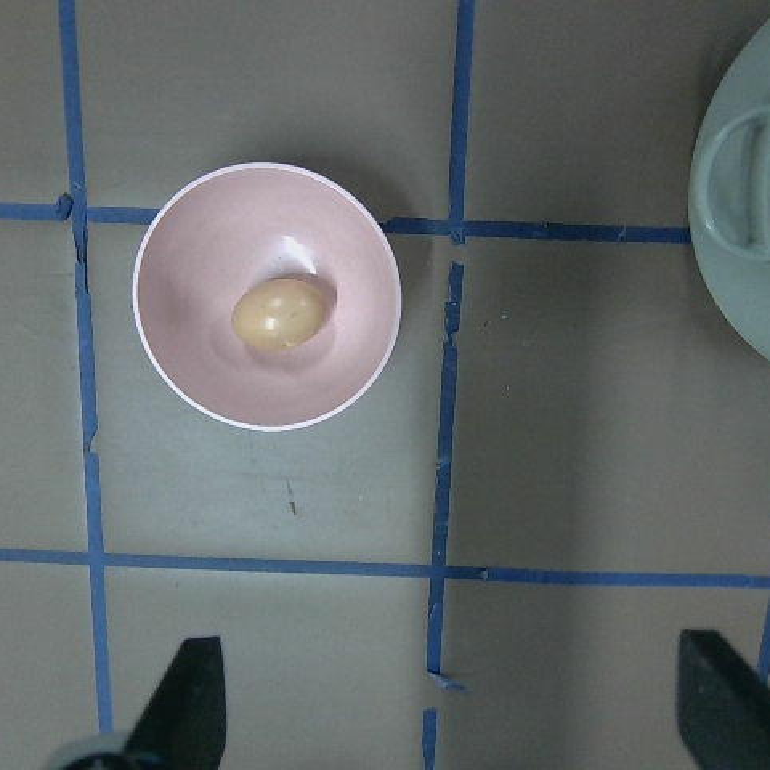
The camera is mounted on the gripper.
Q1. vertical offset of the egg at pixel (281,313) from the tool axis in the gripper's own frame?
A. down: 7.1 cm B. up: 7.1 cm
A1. B. up: 7.1 cm

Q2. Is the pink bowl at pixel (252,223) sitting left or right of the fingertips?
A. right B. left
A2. B. left

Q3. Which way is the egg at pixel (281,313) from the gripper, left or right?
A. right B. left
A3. B. left

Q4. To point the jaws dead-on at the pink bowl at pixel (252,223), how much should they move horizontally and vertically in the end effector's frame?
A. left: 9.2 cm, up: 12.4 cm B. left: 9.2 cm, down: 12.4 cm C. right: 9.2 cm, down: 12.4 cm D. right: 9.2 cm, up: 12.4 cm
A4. A. left: 9.2 cm, up: 12.4 cm

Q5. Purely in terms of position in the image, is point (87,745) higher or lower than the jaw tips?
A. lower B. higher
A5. A. lower

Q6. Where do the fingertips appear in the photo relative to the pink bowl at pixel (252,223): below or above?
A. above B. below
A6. B. below

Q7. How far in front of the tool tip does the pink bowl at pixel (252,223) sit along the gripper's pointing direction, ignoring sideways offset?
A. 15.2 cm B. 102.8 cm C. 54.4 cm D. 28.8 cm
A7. D. 28.8 cm

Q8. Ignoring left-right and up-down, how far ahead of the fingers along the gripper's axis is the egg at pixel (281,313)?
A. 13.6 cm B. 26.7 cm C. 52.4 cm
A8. B. 26.7 cm

